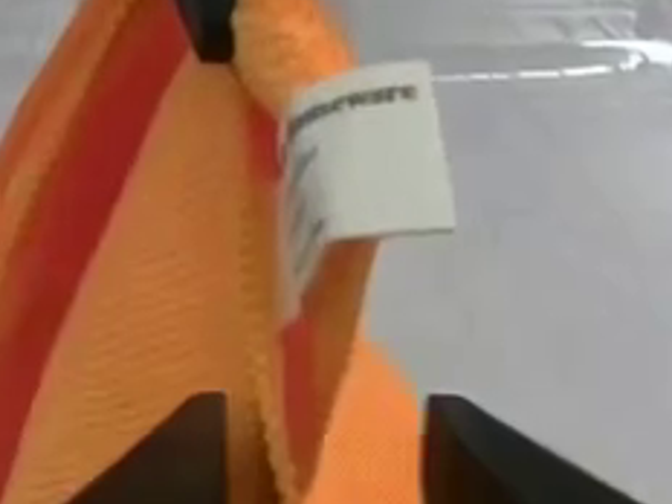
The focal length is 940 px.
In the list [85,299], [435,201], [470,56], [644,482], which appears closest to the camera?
[435,201]

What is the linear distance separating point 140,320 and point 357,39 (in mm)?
396

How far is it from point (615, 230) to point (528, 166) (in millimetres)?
51

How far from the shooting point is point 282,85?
0.371 ft

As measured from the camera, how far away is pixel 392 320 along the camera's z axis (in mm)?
332

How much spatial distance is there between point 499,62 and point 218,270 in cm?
40.7

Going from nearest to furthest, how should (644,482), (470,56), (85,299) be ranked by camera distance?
(85,299) → (644,482) → (470,56)

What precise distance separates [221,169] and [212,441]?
0.154 ft

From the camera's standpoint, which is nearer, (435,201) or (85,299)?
(435,201)

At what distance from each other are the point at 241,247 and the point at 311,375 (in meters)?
0.020

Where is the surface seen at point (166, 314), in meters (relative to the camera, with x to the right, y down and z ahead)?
(-0.024, 0.009, 0.130)

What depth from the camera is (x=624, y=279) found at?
14.61 inches

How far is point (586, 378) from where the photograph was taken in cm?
32.3

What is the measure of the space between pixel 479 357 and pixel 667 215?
0.135 meters

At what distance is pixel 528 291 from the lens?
357 millimetres

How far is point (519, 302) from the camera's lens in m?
0.350

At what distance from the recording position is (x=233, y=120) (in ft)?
0.419

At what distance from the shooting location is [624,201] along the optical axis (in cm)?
41.4

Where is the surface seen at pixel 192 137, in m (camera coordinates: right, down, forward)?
(-0.021, -0.016, 0.132)

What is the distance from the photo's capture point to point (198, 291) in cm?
12.7

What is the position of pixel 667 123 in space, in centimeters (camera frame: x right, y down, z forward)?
(16.0, -6.3, 47.8)
